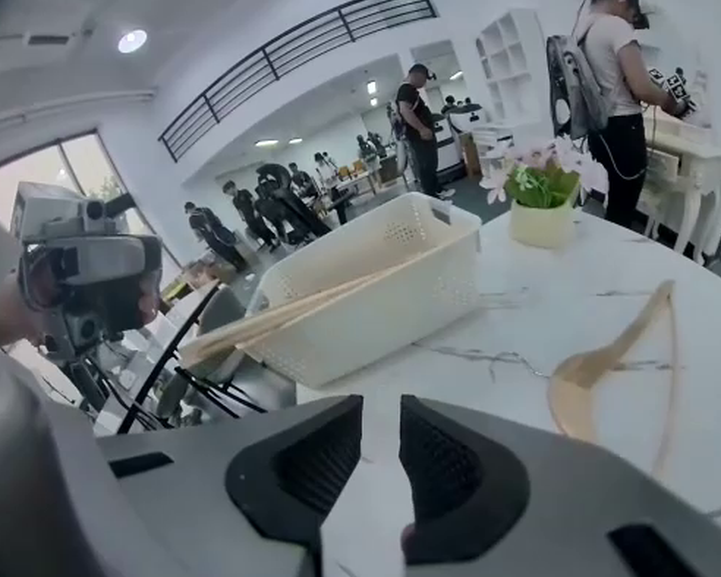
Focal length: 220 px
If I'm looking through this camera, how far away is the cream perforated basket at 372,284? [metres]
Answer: Approx. 0.245 m.
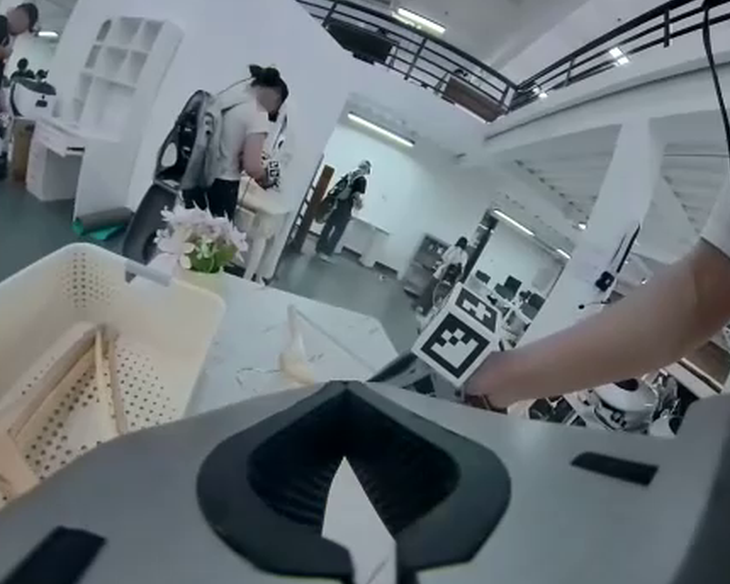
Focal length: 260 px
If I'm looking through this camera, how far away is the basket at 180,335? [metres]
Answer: Approx. 0.340 m.
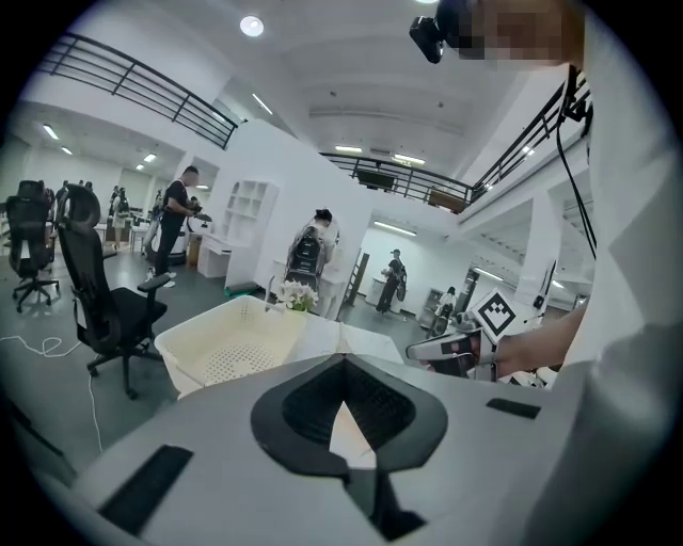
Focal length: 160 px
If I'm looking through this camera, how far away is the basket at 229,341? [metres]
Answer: Approx. 0.462 m.
